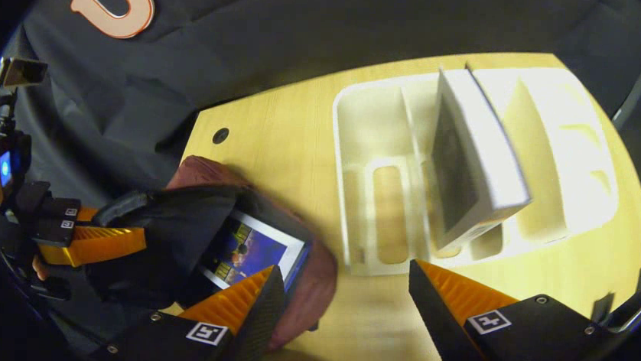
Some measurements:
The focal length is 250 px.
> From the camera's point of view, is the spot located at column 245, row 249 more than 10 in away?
Yes
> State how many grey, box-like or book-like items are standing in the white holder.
There is one grey item standing in the white holder.
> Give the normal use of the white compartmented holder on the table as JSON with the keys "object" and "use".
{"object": "white compartmented holder", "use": "storing and organizing items upright"}
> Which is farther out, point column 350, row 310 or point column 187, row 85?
Point column 187, row 85
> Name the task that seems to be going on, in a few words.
Putting books or cases into a rack
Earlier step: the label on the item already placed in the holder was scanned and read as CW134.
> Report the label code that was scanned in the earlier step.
The scanned label code was CW134.
